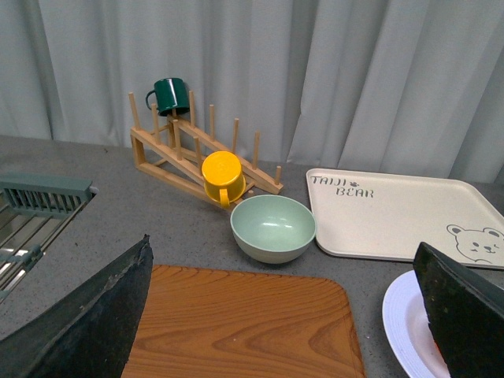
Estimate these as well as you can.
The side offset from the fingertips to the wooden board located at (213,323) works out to 0.057 m left.
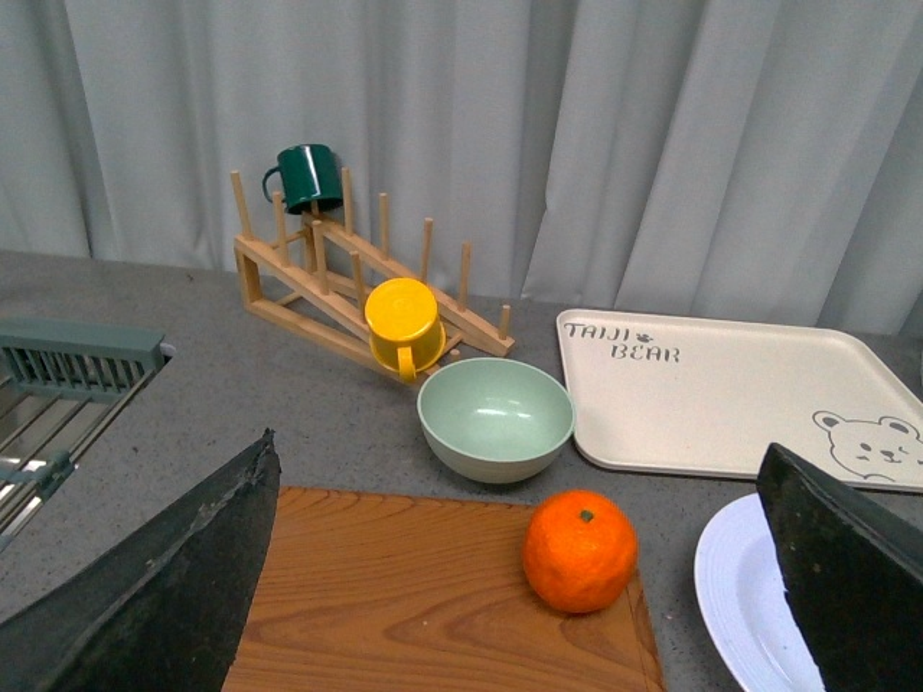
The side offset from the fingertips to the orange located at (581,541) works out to 0.067 m right.
